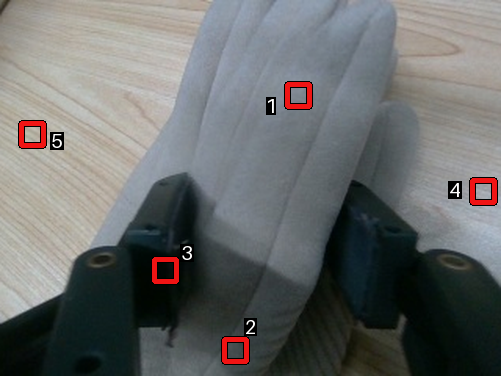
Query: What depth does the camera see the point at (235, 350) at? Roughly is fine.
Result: Approximately 8 centimetres.
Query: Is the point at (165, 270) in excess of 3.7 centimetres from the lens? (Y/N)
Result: Y
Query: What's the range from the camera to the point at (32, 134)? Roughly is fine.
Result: 16 centimetres or so.
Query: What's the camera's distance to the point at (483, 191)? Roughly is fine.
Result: Somewhere near 11 centimetres.
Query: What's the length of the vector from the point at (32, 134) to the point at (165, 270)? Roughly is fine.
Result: 14 centimetres or so.
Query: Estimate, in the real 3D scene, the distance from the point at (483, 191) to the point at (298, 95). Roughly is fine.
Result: My estimate is 7 centimetres.
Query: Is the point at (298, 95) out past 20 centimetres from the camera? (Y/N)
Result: N
